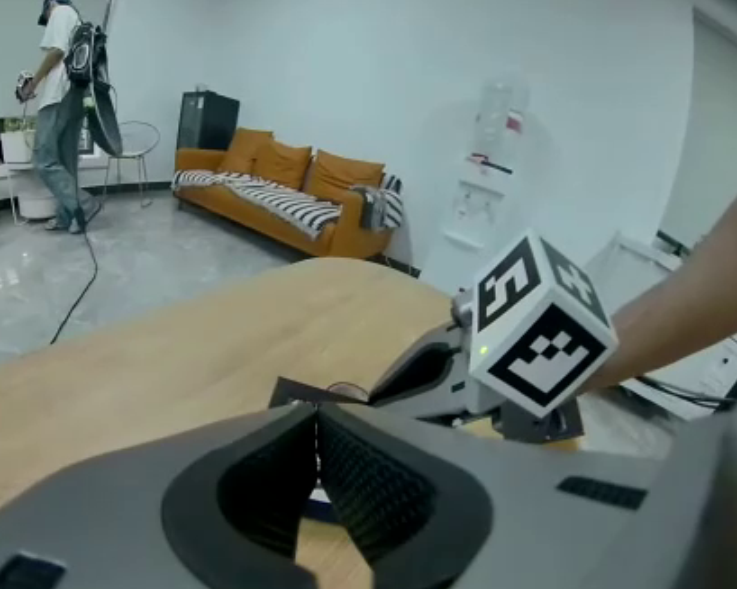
estimated depth of the spot at (485, 99): 1.2 m
lens-to-spot at (336, 69) distance: 1.6 m
depth at the spot at (454, 420): 0.2 m
proximity winner the spot at (179, 108) vs the spot at (364, 220): The spot at (364, 220)
